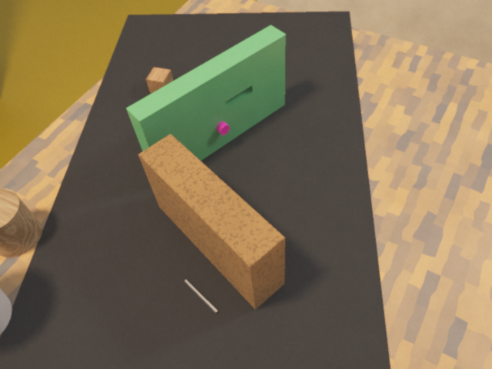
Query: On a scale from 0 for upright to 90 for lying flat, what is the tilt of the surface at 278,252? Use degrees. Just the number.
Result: 0
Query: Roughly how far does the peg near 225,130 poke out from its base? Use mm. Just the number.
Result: 9
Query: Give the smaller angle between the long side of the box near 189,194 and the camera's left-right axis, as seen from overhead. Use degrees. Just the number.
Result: 49
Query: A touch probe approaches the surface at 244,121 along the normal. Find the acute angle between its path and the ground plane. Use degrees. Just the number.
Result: 0
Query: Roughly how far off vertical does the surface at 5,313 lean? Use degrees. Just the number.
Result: 7
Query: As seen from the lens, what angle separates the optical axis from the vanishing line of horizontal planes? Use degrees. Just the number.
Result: 53
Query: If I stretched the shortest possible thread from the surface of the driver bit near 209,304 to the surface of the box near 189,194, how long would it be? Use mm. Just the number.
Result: 28
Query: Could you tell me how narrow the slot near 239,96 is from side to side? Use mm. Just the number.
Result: 11
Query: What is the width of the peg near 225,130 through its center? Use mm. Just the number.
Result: 14
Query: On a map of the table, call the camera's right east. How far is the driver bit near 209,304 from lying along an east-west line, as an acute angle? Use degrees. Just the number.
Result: 45
